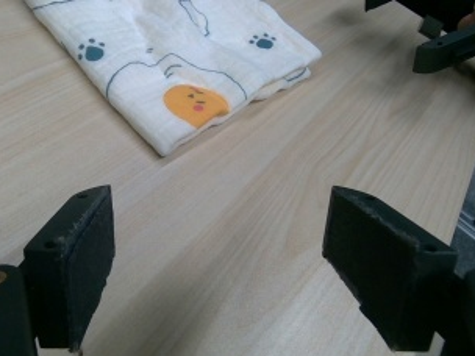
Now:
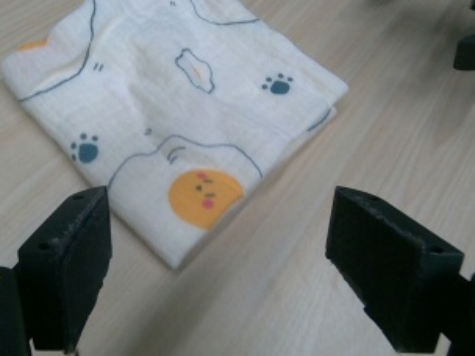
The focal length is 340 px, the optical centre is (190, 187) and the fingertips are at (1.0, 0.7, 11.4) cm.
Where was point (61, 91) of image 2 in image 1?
[75, 5]
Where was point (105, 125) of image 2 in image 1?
[112, 37]
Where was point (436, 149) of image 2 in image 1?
[391, 116]
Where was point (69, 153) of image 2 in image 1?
[76, 54]
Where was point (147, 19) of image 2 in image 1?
out of view
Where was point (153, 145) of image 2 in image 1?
[153, 60]
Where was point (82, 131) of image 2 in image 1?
[90, 37]
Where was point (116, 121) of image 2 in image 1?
[122, 36]
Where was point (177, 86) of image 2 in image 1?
[178, 19]
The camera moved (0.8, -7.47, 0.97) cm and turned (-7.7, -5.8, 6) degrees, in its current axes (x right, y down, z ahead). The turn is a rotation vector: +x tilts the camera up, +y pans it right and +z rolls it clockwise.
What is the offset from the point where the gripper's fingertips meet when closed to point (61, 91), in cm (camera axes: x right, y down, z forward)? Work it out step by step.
In image 1: (75, 5)
Lens distortion: small
Without the rotation = (75, 5) rotated by (7.7, 5.8, -6) degrees = (83, -39)
Shift in y = -39 - 91 = -130 px
Pixels from centre = -39 - 187 = -226 px
Depth = (focal length · move down - pixels from centre · move ahead) / shift = (340 · (-7.47) - (-226) · 0.97) / (-130) = (-2539.8 - (-219.22)) / (-130) = -2320.58 / (-130) = 17.9 cm
Right of the camera = (x - centre x) · depth / focal length = (61 - 190) · 17.9 / 340 = -6.8 cm
Down from the camera = (y - centre y) · depth / focal length = (91 - 187) · 17.9 / 340 = -5.1 cm
Offset = (right, down, depth) - fingertips = (-6.8, -5.1, 17.9) - (1.0, 0.7, 11.4) = (-7.8, -5.8, 6.5) cm
Between the fingers? no
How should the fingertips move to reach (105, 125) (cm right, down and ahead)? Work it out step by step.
In image 1: (112, 37)
Lens distortion: small
Without the rotation = (112, 37) rotated by (7.7, 5.8, -6) degrees = (125, -9)
Shift in y = -9 - 125 = -134 px
Pixels from centre = -9 - 187 = -196 px
Depth = (focal length · move down - pixels from centre · move ahead) / shift = (340 · (-7.47) - (-196) · 0.97) / (-134) = (-2539.8 - (-190.12)) / (-134) = -2349.68 / (-134) = 17.5 cm
Right of the camera = (x - centre x) · depth / focal length = (105 - 190) · 17.5 / 340 = -4.4 cm
Down from the camera = (y - centre y) · depth / focal length = (125 - 187) · 17.5 / 340 = -3.2 cm
Offset = (right, down, depth) - fingertips = (-4.4, -3.2, 17.5) - (1.0, 0.7, 11.4) = (-5.4, -3.9, 6.1) cm
Between the fingers? no
